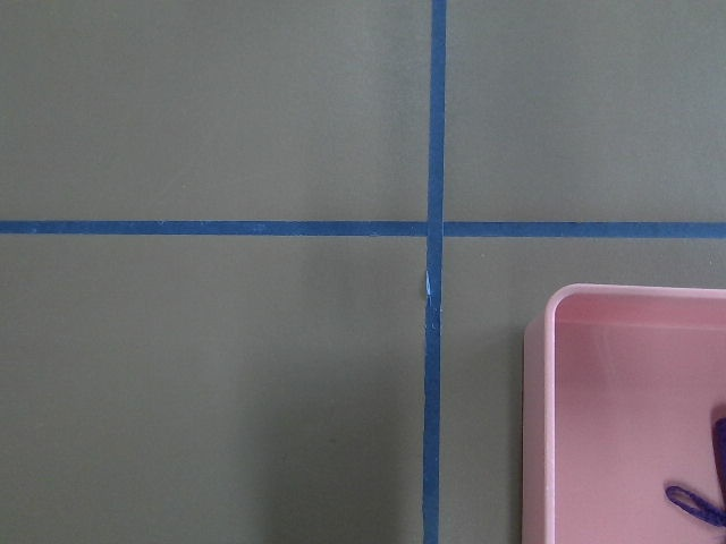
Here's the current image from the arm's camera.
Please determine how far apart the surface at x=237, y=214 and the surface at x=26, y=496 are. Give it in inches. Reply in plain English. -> The segment joining the surface at x=237, y=214 and the surface at x=26, y=496 has a length of 9.3in.
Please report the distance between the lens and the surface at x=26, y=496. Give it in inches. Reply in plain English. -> The distance from the camera to the surface at x=26, y=496 is 13.8in.
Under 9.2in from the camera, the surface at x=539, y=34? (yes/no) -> No.
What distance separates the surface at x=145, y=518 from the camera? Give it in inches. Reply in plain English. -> The range from the camera to the surface at x=145, y=518 is 13.3in.
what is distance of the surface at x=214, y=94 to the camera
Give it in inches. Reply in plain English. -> From where the picture was taken, the surface at x=214, y=94 is about 14.8in away.
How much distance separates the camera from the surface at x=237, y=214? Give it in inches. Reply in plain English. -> In camera coordinates, the surface at x=237, y=214 has a depth of 14.3in.
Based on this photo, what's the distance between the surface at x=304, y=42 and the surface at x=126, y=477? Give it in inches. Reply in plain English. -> The vector from the surface at x=304, y=42 to the surface at x=126, y=477 has a length of 12.7in.
